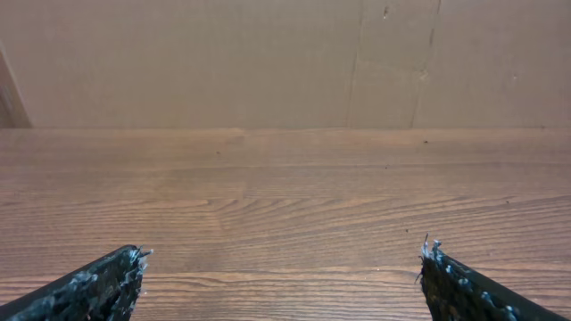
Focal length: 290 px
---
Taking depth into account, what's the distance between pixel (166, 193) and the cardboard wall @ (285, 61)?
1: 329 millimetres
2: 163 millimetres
1
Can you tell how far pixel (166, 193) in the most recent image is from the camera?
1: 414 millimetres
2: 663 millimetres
1
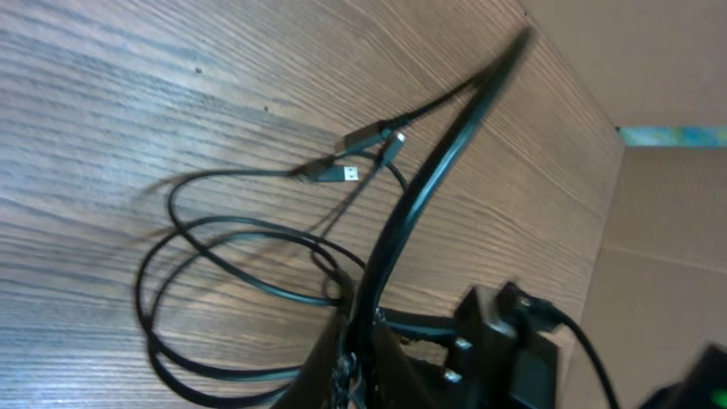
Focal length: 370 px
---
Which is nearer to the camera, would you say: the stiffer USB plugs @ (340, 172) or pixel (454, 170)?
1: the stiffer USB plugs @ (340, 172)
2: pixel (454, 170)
1
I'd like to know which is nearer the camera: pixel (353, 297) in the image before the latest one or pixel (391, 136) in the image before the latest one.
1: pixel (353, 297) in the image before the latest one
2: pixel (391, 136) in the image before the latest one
1
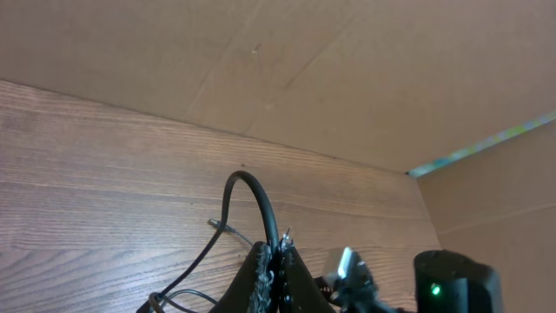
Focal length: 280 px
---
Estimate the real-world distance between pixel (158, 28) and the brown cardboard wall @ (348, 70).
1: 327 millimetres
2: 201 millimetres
1
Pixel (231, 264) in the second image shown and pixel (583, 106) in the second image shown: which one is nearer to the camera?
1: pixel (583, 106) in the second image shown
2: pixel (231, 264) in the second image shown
2
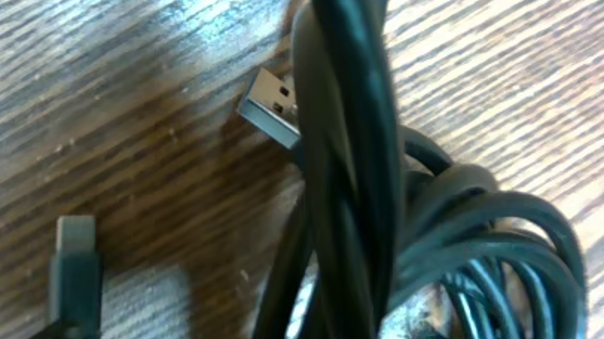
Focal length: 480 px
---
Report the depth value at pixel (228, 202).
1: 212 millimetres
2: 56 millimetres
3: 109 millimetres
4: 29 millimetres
3
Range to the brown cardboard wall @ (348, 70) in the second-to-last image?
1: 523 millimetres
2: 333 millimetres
1
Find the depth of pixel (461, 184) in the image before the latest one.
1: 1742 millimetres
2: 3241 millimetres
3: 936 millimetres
3
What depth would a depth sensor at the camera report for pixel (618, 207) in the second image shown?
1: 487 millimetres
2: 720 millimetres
2
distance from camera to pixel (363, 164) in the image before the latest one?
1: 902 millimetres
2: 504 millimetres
1
